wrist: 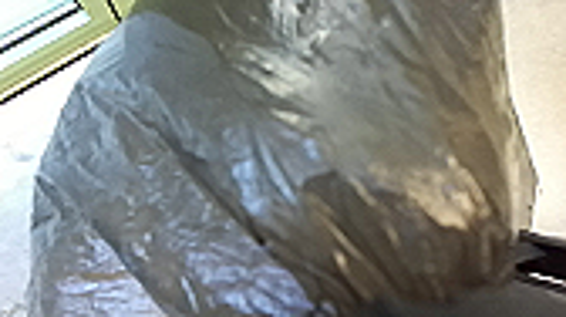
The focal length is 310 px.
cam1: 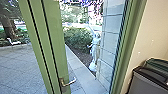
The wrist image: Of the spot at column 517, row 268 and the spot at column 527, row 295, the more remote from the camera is the spot at column 517, row 268.
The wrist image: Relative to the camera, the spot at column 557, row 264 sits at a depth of 10 cm.
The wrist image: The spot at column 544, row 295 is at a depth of 9 cm.
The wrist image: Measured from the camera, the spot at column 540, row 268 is 11 cm away.
